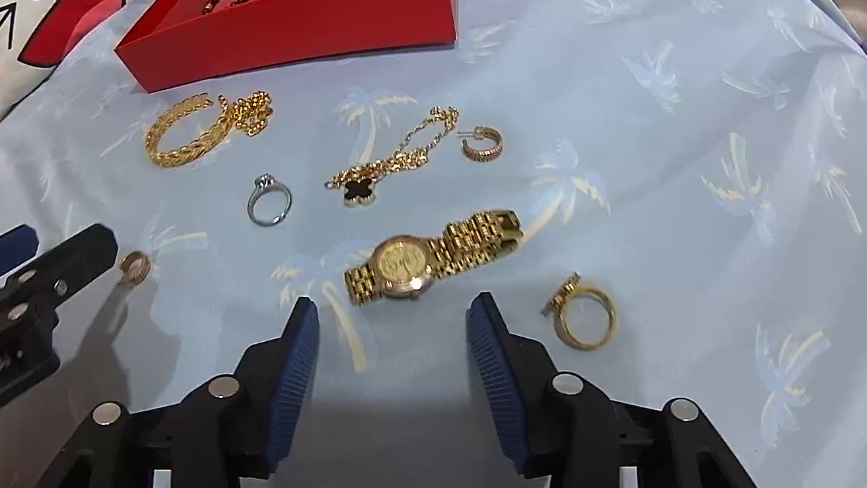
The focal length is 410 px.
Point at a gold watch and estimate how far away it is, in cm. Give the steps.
Location: (431, 259)
Endpoints: (347, 288), (520, 224)
Size in pixels = sqrt((520 - 347)^2 + (288 - 224)^2) = 184 px
Actual size: about 6.3 cm
Distance from the camera = focal length * actual size / size in pixels = 410 * 6.3 / 184 = 14.0 cm
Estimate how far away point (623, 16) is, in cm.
21.3
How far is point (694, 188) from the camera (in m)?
0.135
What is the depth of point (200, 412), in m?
0.067
